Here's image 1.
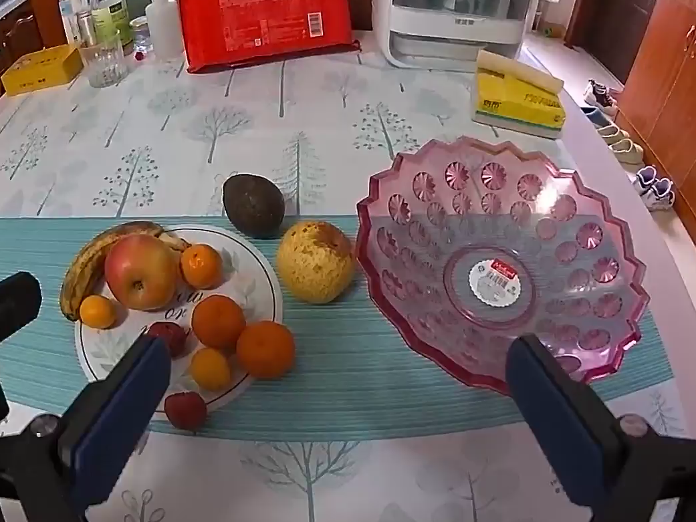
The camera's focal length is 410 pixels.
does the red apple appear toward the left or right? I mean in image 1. left
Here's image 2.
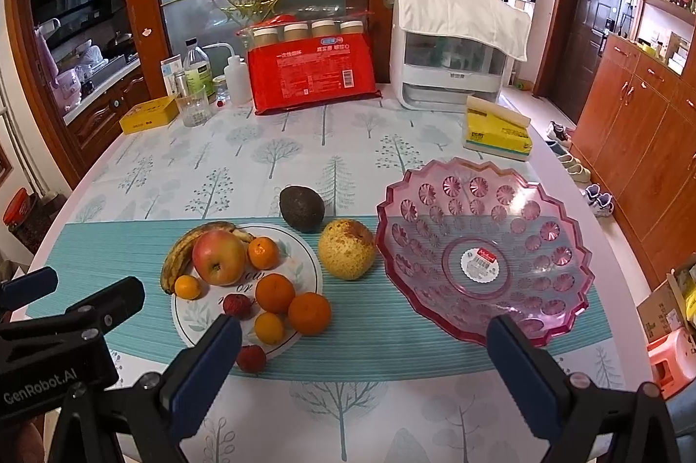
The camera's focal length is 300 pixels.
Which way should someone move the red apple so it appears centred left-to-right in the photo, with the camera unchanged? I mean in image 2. right
